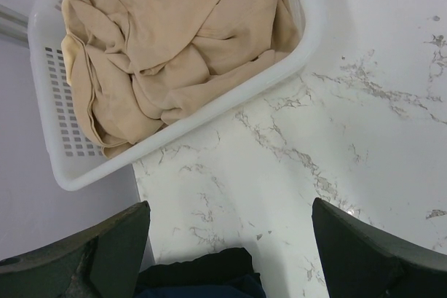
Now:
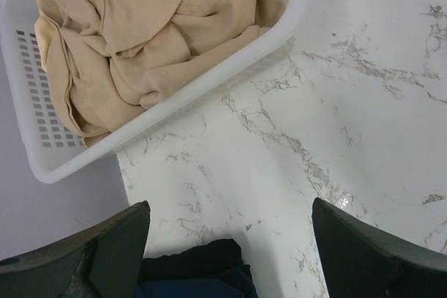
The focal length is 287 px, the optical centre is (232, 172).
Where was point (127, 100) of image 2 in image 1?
[147, 114]
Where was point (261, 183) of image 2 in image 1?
[272, 195]
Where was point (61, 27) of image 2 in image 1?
[86, 44]
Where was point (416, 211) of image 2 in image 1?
[419, 225]
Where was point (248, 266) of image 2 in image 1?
[258, 274]
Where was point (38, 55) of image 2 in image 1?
[63, 69]
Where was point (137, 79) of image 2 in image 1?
[158, 96]
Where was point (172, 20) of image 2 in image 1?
[192, 42]
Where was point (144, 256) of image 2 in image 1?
[156, 262]
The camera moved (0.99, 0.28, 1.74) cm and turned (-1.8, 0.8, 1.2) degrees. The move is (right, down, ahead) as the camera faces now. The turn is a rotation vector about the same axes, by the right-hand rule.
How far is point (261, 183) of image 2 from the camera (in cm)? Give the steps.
Same point in image 1: (272, 195)
Lens distortion: small
With the camera's turn undone = (272, 195) rotated by (1.8, -0.8, -1.2) degrees = (268, 185)
Disparity in x = 268 - 261 = 7 px, too small to triangulate
Depth ~ 30.6 cm
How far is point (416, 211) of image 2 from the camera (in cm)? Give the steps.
Same point in image 1: (419, 225)
Lens distortion: small
With the camera's turn undone = (419, 225) rotated by (1.8, -0.8, -1.2) degrees = (413, 211)
Disparity in x = 413 - 416 = -3 px, too small to triangulate
Depth ~ 23.9 cm
